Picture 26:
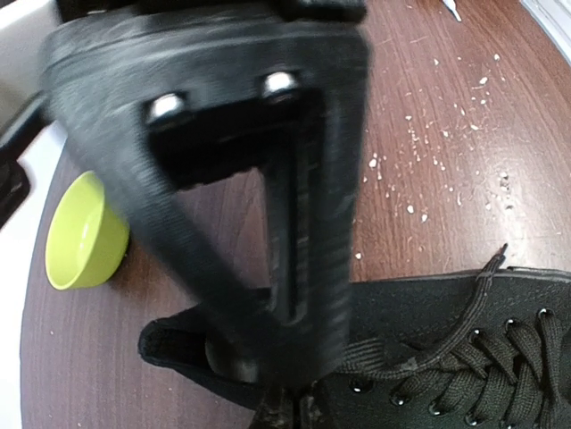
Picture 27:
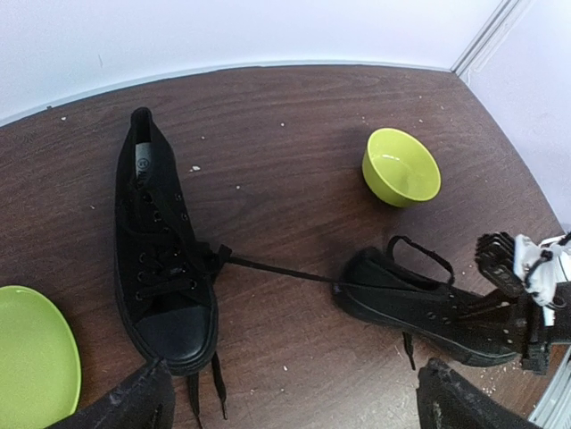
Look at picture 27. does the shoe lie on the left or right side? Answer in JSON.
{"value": "left"}

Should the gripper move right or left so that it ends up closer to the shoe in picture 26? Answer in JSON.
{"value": "right"}

